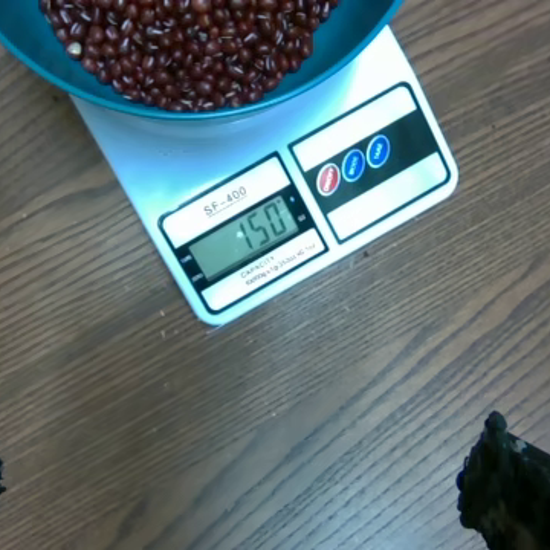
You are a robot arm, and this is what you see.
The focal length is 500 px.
Is the scale near (268, 190) at a distance of less than 9 inches from the tips of the gripper fingers? Return a boolean.

True

Tell me the horizontal and vertical moves to align the end effector with the bright blue bowl near (333, 37).

1.5 inches to the right, 2.8 inches up

Is the bright blue bowl near (333, 37) still farther away than 10 inches along the line the tool tip is pointing? Return a boolean.

False

